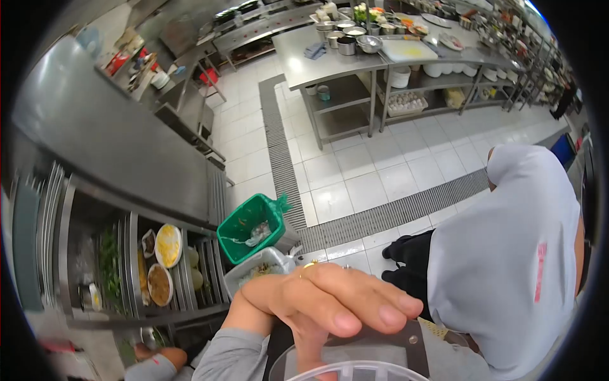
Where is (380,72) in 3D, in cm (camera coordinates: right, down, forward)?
(63.7, -98.0, 123.4)

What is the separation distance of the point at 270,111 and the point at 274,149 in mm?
547

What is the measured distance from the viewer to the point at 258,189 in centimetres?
179.1

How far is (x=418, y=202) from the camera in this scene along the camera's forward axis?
4.773ft

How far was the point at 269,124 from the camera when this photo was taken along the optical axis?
202.7 centimetres

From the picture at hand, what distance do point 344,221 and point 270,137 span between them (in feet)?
3.747

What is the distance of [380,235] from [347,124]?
1.036m

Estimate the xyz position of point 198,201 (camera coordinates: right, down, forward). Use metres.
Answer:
(-0.696, 0.035, 1.214)

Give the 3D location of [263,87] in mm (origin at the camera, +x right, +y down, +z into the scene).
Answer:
(-489, -1424, 2248)

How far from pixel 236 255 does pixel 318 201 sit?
0.814 metres

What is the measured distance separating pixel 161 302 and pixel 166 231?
1.275 ft

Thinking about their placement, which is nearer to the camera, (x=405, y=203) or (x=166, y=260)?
(x=166, y=260)

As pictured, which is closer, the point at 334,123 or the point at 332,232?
the point at 332,232

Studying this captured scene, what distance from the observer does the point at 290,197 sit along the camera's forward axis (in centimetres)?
172.0

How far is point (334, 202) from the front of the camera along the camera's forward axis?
5.304 ft

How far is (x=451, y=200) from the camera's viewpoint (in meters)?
1.335

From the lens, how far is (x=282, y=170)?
181.2cm

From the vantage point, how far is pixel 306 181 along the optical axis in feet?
5.661

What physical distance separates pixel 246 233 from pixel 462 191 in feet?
6.253

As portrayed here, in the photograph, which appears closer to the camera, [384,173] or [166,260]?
[166,260]

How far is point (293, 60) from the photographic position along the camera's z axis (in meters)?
2.283
